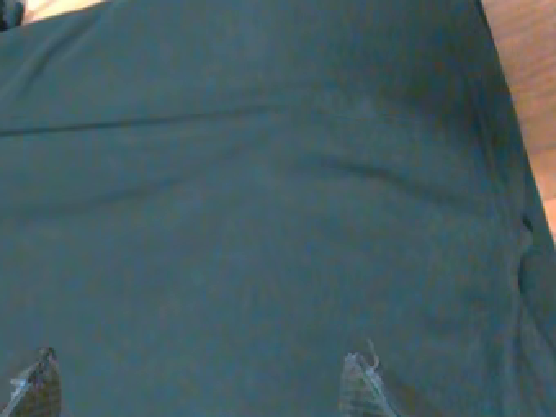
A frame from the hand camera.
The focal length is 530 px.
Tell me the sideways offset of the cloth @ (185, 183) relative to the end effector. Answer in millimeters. left: 13
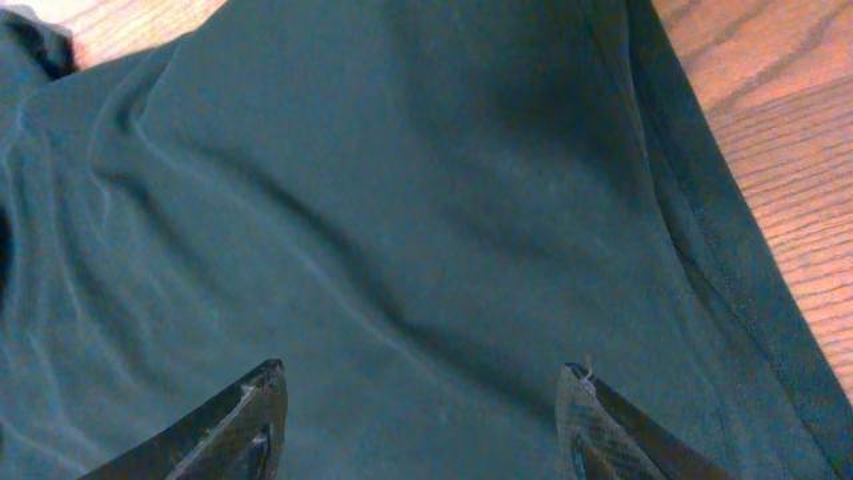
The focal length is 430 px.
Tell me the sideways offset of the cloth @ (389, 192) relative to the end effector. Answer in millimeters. left: 19
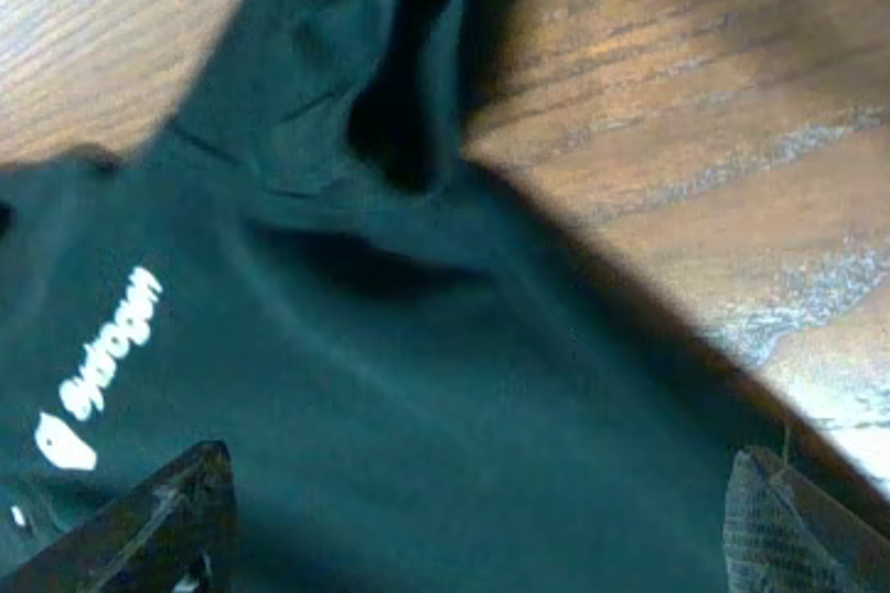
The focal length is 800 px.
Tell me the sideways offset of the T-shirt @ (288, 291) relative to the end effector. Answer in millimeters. left: 56
